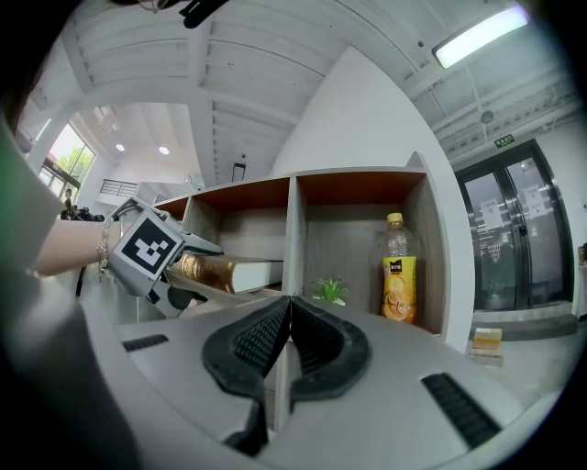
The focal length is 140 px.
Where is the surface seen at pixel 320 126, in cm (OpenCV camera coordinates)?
(20.1, -78.5, 89.1)

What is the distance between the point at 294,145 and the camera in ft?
4.553

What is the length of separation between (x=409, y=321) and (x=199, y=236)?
532 millimetres

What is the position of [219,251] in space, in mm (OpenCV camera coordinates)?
(-141, 41, 244)

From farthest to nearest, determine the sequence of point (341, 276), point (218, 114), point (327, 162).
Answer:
point (218, 114)
point (327, 162)
point (341, 276)

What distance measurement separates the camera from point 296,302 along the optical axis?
97mm

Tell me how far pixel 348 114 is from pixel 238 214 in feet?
2.535

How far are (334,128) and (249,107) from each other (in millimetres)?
1157

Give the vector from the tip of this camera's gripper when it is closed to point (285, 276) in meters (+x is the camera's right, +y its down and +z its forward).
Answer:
(-0.006, 0.018, 0.101)

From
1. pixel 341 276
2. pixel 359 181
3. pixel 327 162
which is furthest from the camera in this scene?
pixel 327 162

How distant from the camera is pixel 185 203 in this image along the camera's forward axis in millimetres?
383

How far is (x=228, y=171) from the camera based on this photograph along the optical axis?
260.5 centimetres

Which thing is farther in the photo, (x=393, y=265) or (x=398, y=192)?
(x=398, y=192)

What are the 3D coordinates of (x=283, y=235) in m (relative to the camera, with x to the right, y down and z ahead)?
(-0.027, 0.013, 0.370)

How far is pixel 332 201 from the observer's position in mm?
333

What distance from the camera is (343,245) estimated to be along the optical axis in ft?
1.035

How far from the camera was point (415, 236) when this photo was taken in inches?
8.79

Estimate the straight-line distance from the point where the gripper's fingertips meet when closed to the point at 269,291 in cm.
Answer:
10.7

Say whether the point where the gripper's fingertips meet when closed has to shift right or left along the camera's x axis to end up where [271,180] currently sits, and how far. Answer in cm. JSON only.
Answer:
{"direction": "left", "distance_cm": 3.9}

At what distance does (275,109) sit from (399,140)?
58.57 inches

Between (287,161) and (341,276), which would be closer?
(341,276)

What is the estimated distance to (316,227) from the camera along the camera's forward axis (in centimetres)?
34.8

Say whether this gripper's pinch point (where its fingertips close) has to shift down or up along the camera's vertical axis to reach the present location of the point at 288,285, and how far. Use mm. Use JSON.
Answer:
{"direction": "down", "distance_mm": 31}

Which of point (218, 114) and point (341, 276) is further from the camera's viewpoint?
point (218, 114)

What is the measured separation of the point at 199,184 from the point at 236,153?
278.4 centimetres

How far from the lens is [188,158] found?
2737mm

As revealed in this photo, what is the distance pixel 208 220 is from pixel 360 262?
0.449m
